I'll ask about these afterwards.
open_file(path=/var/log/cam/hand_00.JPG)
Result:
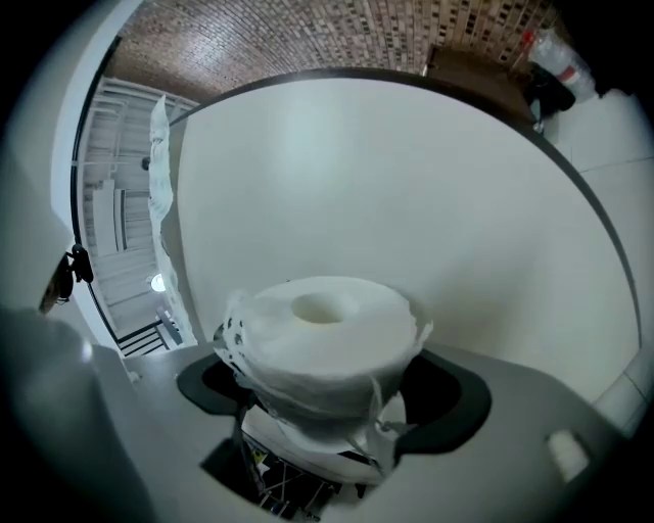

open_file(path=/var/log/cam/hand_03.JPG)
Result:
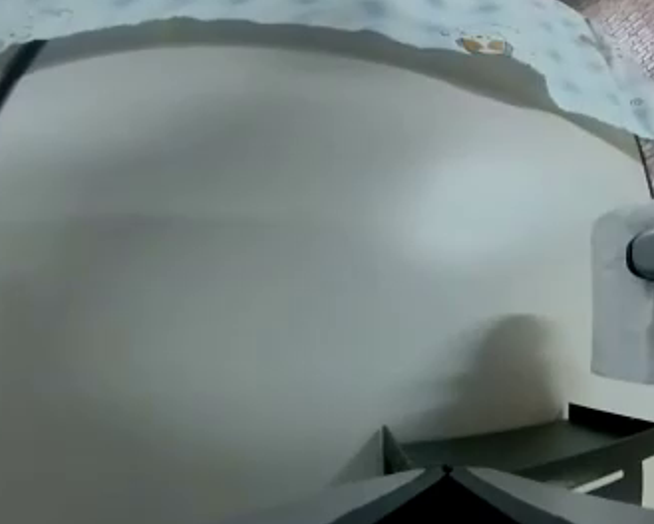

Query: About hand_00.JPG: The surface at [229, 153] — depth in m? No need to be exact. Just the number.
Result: 0.16
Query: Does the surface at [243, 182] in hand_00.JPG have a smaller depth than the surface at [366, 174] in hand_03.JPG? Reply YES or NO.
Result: YES
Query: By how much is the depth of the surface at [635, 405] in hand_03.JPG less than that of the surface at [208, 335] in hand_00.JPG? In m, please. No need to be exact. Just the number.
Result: 0.24
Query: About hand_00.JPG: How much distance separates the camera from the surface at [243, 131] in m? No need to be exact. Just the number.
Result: 0.14
